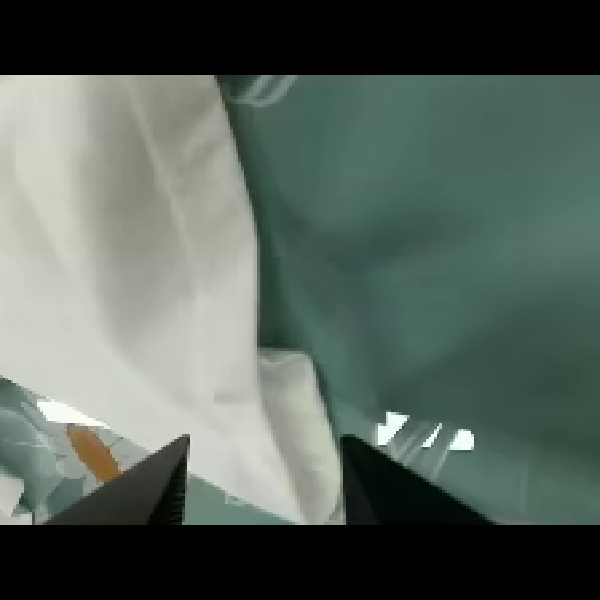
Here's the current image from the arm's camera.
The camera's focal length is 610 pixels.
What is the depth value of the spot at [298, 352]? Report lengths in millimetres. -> Around 188 millimetres
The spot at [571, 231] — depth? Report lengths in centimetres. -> Around 12.0 centimetres
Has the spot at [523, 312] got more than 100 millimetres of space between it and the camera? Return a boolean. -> True
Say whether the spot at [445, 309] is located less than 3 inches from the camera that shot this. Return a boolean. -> False
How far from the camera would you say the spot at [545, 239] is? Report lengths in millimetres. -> Around 124 millimetres
